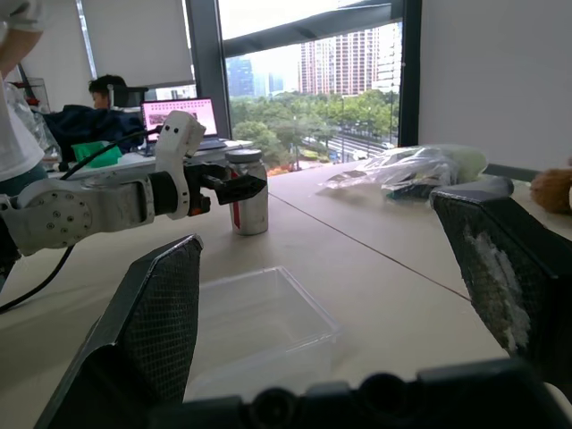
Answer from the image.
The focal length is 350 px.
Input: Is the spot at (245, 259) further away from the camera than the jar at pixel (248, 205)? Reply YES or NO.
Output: NO
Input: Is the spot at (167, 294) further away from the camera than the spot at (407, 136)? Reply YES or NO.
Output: NO
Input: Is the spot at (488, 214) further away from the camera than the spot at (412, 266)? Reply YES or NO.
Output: NO
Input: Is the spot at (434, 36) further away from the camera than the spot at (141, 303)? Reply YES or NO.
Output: YES
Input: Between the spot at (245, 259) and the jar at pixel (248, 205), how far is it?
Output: Around 9.4 centimetres, point to point.
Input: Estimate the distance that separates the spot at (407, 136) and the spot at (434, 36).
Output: Around 25.3 centimetres.
